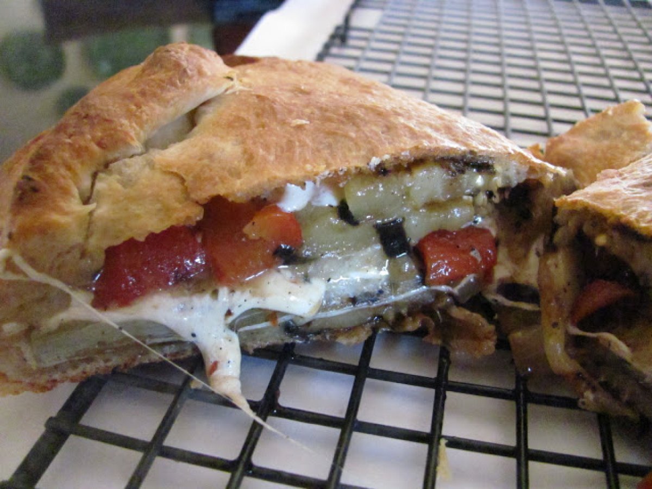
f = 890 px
### If you measured straight from the roasted red pepper at <149, 265> to the melted cheese at <212, 319> with a ruler, what would you get? Roughly is fine. Tell me briefly.
Around 2 cm, point to point.

### Please report the distance between the lens and the roasted red pepper at <149, 265>. Roughly is fine. Answer in a sentence.
I'd estimate 21 cm.

### Between the spot at <66, 394> and the spot at <227, 414>, how far is it? Roughly is fine. Tell me briefly.
About 4 cm, straight-line.

